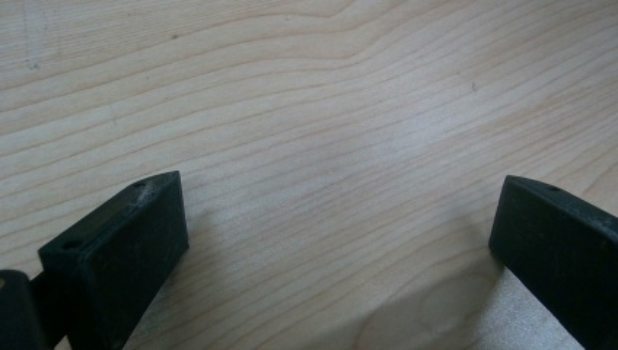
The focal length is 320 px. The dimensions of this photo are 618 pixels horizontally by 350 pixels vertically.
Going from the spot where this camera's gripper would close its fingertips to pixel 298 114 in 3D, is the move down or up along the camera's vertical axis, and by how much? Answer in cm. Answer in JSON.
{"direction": "up", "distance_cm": 3.0}

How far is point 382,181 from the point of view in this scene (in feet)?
0.347

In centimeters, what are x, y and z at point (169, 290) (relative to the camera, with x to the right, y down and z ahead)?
(-4.0, 3.4, 9.1)

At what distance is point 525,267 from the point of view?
75mm

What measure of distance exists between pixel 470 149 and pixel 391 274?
2.10 inches

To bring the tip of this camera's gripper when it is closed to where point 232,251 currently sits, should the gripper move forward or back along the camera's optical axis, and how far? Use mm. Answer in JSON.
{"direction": "back", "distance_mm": 17}

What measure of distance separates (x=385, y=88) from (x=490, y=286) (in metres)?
0.076

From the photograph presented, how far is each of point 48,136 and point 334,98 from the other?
0.104 m

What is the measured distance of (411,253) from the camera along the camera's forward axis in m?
0.096

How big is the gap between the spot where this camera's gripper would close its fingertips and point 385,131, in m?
0.029

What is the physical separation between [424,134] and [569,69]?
7.1 centimetres

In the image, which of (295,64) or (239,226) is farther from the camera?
(295,64)

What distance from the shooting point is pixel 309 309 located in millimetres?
89

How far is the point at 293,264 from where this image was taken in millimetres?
94

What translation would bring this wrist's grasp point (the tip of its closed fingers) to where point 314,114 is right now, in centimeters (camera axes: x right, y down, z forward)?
(-0.8, -3.0, 0.3)

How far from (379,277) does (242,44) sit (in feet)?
0.344

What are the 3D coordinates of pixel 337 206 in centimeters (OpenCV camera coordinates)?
(0.9, 1.0, 10.2)

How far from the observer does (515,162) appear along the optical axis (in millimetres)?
109

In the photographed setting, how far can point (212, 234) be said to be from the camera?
3.87 inches

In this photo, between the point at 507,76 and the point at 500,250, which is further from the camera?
the point at 507,76

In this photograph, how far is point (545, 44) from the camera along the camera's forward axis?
0.132m

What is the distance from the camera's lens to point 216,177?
0.349 feet

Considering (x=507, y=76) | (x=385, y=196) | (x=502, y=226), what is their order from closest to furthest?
(x=502, y=226) < (x=385, y=196) < (x=507, y=76)

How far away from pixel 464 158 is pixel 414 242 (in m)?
0.036

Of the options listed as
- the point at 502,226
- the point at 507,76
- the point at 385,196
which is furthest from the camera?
the point at 507,76

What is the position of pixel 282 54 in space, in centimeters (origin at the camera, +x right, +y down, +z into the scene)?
(-1.1, -4.9, 12.9)
